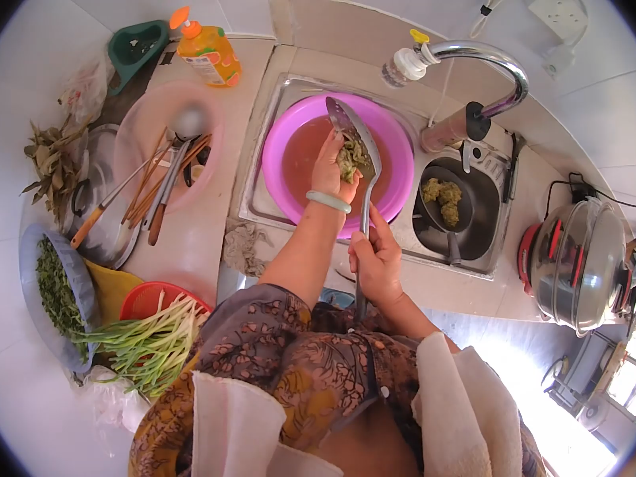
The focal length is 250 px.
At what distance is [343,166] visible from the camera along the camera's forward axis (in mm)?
385

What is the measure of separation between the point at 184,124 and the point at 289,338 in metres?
0.513

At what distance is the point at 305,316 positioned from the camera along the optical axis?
1.044ft

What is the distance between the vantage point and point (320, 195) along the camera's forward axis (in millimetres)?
366

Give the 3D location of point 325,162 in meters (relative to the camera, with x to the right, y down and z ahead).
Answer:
(0.011, -0.119, 0.373)

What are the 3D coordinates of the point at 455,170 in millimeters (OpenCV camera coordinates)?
(413, -202, 627)

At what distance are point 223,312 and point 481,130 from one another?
0.503 meters

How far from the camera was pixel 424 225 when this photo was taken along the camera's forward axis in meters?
0.673

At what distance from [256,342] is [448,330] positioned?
4.638 ft

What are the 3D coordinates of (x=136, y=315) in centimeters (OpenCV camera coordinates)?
(-49.9, 21.6, 51.3)

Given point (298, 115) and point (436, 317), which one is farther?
point (436, 317)

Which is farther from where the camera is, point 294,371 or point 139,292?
point 139,292

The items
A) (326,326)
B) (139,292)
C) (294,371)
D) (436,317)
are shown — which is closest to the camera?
(294,371)

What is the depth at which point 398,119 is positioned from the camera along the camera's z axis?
52.9cm

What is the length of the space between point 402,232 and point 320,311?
290 mm

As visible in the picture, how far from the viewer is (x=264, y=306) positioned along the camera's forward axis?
296mm

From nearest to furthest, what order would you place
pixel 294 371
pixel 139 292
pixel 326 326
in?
pixel 294 371, pixel 326 326, pixel 139 292

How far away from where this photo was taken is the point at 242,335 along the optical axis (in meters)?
0.231

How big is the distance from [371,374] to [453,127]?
0.443 meters

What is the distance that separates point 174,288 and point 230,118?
42.8 centimetres

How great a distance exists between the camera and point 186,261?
0.538 meters

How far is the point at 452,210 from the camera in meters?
0.601

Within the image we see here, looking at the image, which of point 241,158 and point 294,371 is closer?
point 294,371
